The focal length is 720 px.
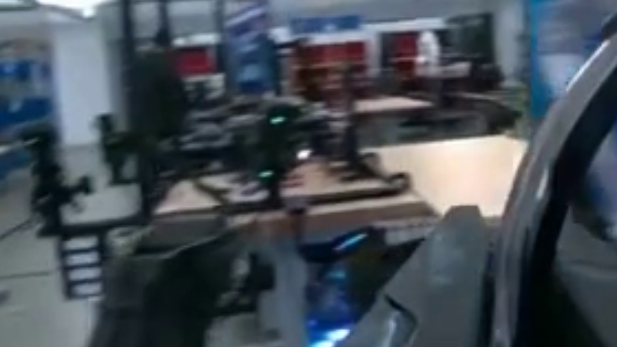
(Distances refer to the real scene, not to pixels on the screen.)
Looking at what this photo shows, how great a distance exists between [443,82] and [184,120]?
2.421 metres

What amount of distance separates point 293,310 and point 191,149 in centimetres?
143.5

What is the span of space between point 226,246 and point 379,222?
1422 millimetres

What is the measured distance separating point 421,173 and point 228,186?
0.683 m

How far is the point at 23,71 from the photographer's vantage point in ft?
16.712

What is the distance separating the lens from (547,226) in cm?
8.4

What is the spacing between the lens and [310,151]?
9.624 feet

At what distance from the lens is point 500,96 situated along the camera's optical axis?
17.147 ft

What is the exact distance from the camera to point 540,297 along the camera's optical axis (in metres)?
0.082

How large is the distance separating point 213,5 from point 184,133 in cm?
214.0

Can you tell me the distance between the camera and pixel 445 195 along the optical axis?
215.5cm

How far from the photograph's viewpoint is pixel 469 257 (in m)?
0.086

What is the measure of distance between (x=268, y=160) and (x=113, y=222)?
17.82 inches

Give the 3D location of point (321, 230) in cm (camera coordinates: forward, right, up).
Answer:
(205.3, 4.4, -15.9)

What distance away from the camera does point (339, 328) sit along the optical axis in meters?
2.773

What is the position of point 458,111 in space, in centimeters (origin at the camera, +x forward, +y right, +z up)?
(526.7, 113.2, 46.4)

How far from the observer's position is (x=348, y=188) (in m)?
2.302

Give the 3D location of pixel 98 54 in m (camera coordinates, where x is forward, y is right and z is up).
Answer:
(5.194, -1.429, 0.837)
